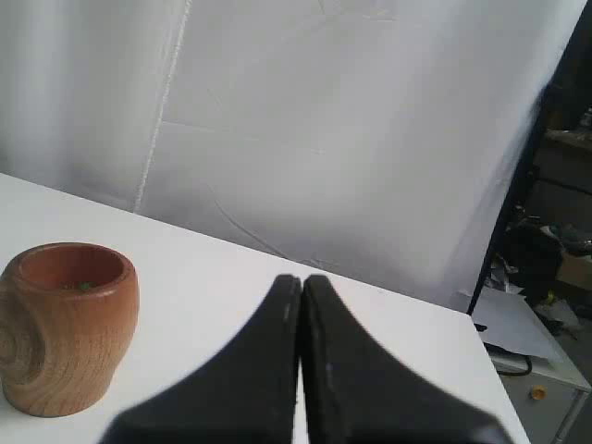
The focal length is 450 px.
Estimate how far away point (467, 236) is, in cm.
75.1
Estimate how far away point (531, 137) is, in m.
0.710
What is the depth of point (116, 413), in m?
0.363
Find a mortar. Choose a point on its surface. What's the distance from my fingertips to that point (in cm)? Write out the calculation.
Where the fingertips would meet: pixel (301, 331), depth ≈ 12.0 cm
Mortar: pixel (67, 324), depth ≈ 31.2 cm
Forward = object depth − fingertip depth = 31.2 − 12.0 = 19.2 cm
Right of the fingertips ≈ -15.6 cm
Down from the fingertips ≈ 4.9 cm
Distance = √(forward² + right² + down²) = √(19.2² + (-15.6)² + 4.9²) = 25.2 cm
